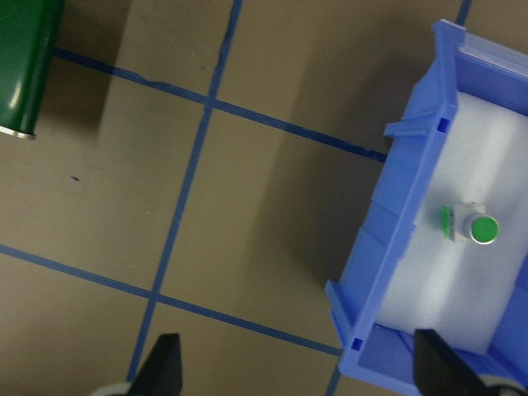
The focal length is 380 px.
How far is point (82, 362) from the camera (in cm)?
47.4
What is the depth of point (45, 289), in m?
0.461
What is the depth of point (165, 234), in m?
0.450
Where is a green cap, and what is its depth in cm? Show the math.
Pixel: (484, 227)
Edges: (473, 237), (496, 222)
Apparent size = √((496 − 473)² + (237 − 222)²) = 27 px
Actual size ≈ 2.6 cm
Distance = focal length × actual size / apparent size = 380 × 2.6 / 27 = 36.6 cm
